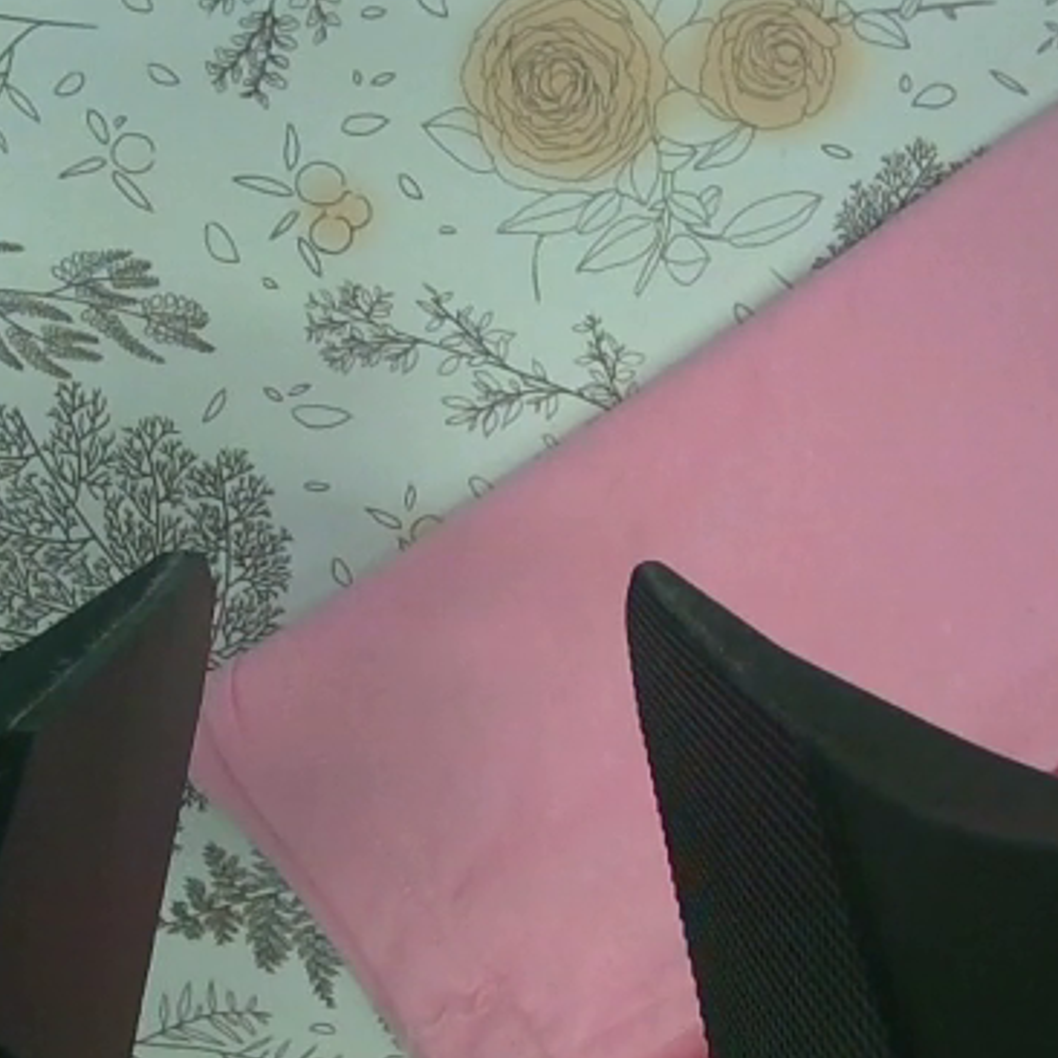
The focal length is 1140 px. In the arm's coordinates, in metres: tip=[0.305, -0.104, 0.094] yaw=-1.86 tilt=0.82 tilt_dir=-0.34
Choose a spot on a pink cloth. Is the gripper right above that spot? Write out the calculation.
Pink cloth: pixel (1030, 455)
Spot straight below the gripper: (392, 519)
Gap right in the picture ≈ 0.129 m
Gap up in the picture ≈ 0.012 m
Picture right, in the arm's axes = (cos(yaw), sin(yaw)) = (cos(-1.86), sin(-1.86)) = (-0.285, -0.958)
Picture up, in the arm's axes = (-sin(yaw), cos(yaw)) = (0.958, -0.285)
Move = gap right · picture right + gap up · picture up = 0.129 · (-0.285, -0.958) + 0.012 · (0.958, -0.285) = (-0.025, -0.127) m
New position = tip + move = (0.305, -0.104) + (-0.025, -0.127) = (0.280, -0.231) m
Distance to move = √((-0.025)² + (-0.127)²) = 0.129 m
Lined up (within 0.02 m)? 0.129 ≥ 0.02, so no
